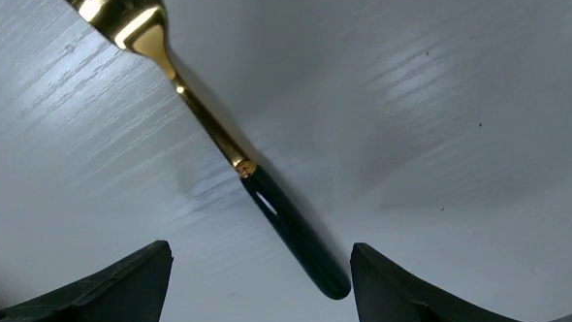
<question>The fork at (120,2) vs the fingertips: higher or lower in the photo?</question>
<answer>The fork at (120,2) is higher in the photo.</answer>
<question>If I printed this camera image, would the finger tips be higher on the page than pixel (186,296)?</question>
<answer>Yes.</answer>
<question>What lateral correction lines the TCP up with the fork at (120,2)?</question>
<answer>My estimate is 4.1cm to the left.</answer>
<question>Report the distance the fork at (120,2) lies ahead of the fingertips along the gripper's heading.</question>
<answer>About 3.8cm.</answer>
